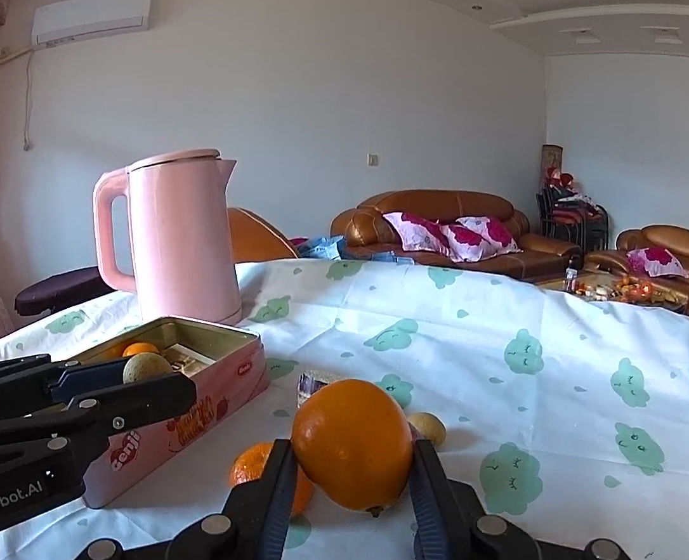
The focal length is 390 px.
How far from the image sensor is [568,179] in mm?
3671

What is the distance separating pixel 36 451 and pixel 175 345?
33.8cm

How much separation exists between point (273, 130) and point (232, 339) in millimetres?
2543

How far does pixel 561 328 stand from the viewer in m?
0.371

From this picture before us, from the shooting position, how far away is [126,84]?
2013mm

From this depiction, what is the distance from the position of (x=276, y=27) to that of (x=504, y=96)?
2507 mm

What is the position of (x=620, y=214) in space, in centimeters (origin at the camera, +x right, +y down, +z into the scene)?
(293.1, -85.4, 339.5)

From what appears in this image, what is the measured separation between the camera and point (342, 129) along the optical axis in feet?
9.382

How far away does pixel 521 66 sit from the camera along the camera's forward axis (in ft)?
12.168

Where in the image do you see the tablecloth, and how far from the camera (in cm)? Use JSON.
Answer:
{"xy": [568, 421], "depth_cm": 25.9}

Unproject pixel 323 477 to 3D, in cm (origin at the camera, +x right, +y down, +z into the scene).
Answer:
(-0.6, 5.4, 9.8)

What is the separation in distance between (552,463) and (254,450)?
0.638 feet

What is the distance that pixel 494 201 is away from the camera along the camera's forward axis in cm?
345.7

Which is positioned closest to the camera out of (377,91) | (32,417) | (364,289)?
(32,417)

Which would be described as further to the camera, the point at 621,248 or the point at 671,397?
the point at 621,248

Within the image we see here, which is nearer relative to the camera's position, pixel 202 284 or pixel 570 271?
pixel 202 284

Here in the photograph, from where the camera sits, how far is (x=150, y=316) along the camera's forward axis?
455 mm

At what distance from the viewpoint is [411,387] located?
0.323 meters
